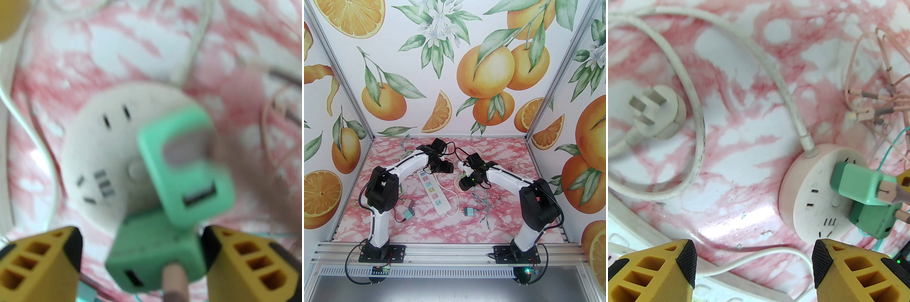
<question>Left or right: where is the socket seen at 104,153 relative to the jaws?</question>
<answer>Left</answer>
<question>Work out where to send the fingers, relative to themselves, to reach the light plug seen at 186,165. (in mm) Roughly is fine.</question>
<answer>14 millimetres right, 44 millimetres up and 3 millimetres forward</answer>
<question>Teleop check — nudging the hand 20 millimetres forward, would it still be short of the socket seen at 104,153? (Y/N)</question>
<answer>Y</answer>
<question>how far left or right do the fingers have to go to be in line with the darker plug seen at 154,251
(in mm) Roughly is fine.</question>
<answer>2 millimetres right</answer>
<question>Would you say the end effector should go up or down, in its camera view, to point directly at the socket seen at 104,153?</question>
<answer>Up</answer>
